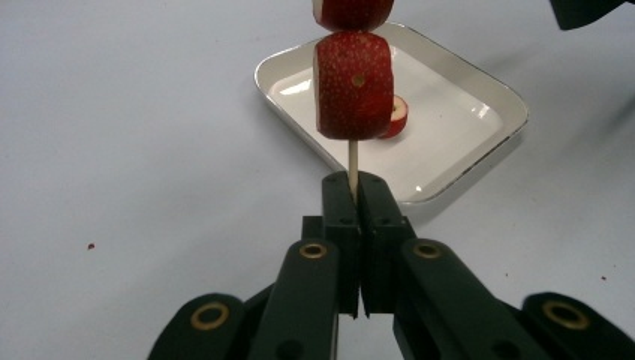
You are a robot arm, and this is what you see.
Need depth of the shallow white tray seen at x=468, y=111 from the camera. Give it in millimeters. 239 mm
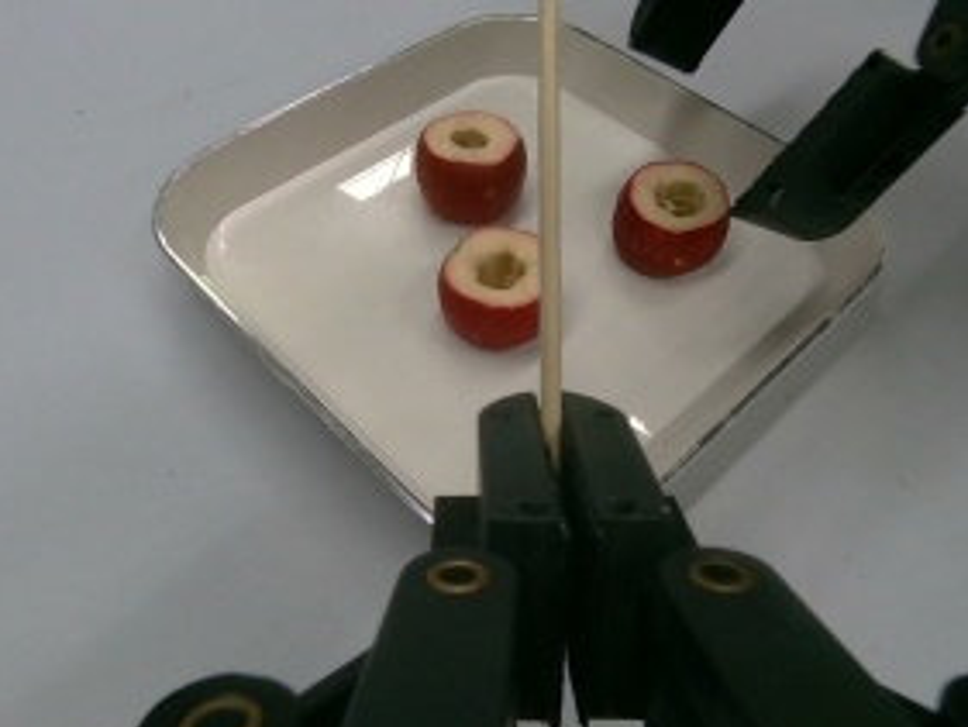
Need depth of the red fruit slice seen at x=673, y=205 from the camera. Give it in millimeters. 195 mm
